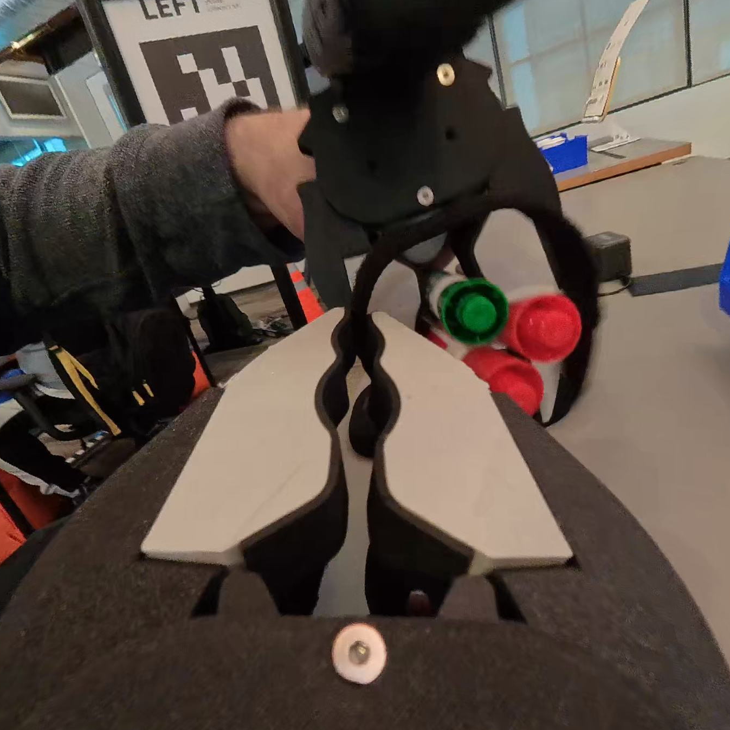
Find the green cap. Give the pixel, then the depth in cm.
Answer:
(472, 311), 11.9 cm

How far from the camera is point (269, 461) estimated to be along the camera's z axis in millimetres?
77

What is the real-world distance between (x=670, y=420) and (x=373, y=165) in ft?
0.879

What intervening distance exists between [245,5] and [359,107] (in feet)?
1.787

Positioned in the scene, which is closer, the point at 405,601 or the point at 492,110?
the point at 492,110

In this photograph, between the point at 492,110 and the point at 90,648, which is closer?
the point at 90,648

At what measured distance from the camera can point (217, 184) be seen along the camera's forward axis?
23.0cm

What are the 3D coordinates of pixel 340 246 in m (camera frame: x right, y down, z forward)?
(-0.010, -0.046, 0.167)

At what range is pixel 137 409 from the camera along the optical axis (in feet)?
4.818

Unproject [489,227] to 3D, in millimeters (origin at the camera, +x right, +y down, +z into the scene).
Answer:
(47, -54, 168)

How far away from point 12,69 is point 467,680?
6.626 metres

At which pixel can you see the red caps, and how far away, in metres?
(546, 325), 0.113 metres

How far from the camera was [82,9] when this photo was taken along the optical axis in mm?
465

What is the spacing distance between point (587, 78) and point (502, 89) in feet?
2.554

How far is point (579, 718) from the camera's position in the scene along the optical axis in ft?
0.152

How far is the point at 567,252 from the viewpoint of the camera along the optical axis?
16.8 centimetres

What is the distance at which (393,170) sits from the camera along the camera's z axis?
0.160 meters

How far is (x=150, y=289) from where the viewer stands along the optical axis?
28.9cm
